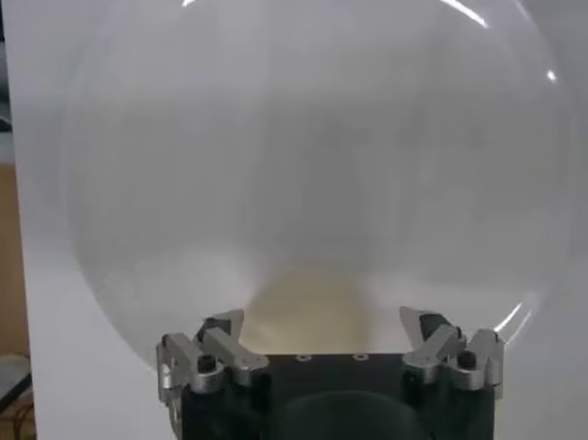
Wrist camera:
| farther one between the spot at (431, 368) and the spot at (545, 177) | the spot at (545, 177) |
| far object the spot at (13, 258) vs the spot at (544, 298) | the spot at (13, 258) |
| 3D distance between the spot at (558, 205) and the spot at (13, 258) | 122.7 cm |
| the spot at (140, 355) depth (from camera) | 26.3 cm |
